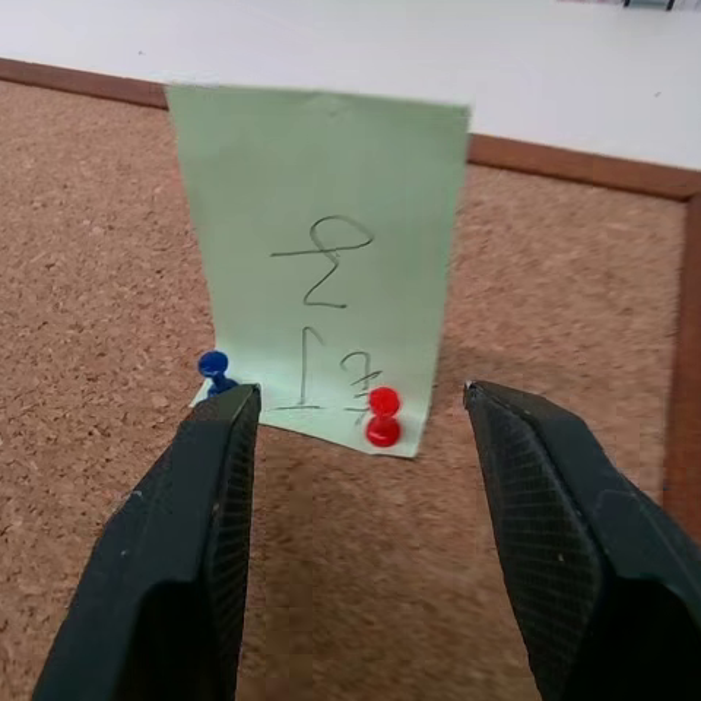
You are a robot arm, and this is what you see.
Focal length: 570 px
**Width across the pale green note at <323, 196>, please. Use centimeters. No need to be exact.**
around 5 centimeters

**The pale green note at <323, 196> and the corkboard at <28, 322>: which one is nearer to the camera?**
the pale green note

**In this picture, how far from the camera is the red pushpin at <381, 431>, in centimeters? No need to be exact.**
around 12 centimeters

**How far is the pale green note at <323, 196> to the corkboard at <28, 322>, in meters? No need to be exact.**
around 0.09 meters

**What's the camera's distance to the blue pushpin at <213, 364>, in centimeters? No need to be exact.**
around 12 centimeters

